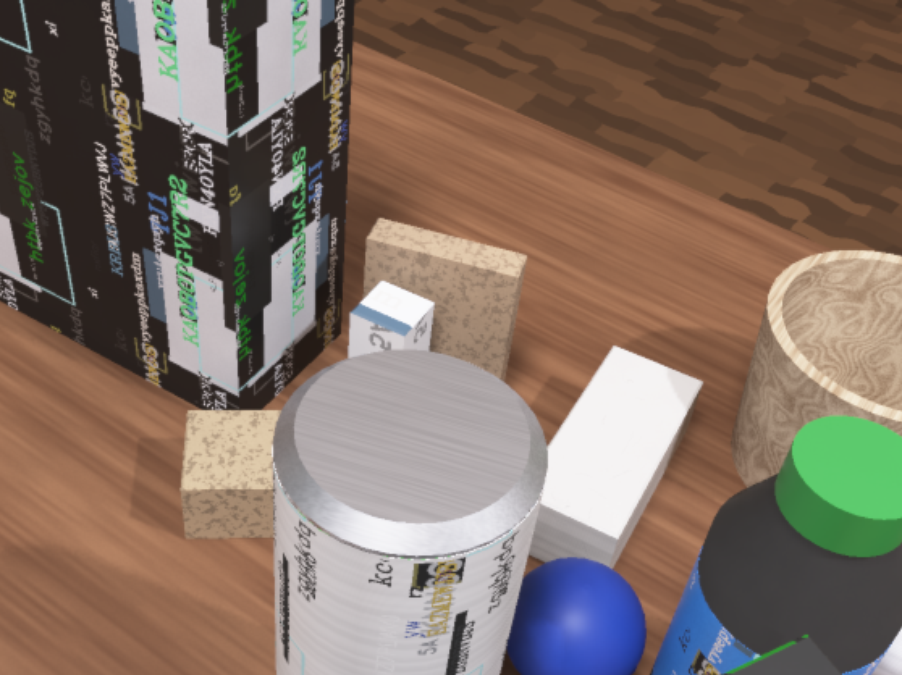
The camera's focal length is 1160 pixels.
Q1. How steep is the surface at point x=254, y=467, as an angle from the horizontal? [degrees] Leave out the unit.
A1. 0

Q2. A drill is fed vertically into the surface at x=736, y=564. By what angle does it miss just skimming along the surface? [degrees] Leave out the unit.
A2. 27

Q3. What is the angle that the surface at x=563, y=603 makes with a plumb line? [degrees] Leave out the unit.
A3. 67

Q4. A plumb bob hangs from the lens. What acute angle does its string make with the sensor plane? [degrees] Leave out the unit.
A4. 42

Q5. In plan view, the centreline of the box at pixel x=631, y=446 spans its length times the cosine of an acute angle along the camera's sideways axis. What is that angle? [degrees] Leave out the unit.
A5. 62

